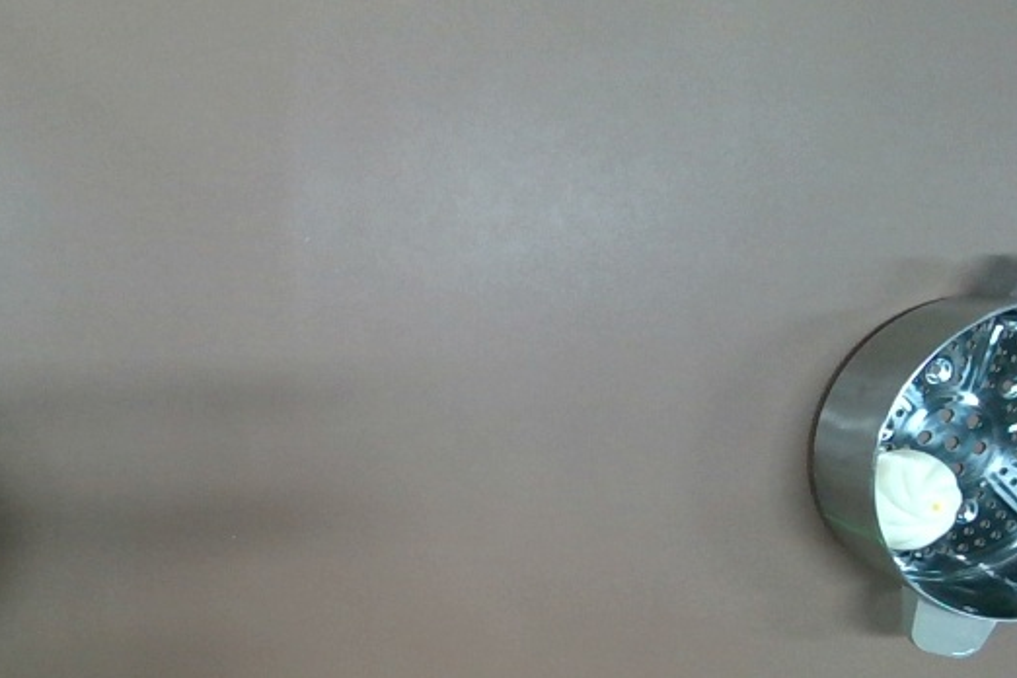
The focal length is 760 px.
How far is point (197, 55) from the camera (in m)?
0.539
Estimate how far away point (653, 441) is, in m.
0.602
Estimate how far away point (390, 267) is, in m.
0.571
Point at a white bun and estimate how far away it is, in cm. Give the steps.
Position in the image: (932, 474)
Edge pixels: (914, 451), (922, 548)
Size in pixels = sqrt((922 - 914)^2 + (548 - 451)^2) = 97 px
Physical size ≈ 7.5 cm
Depth = focal length * physical size / size in pixels = 760 * 7.5 / 97 = 58.8 cm
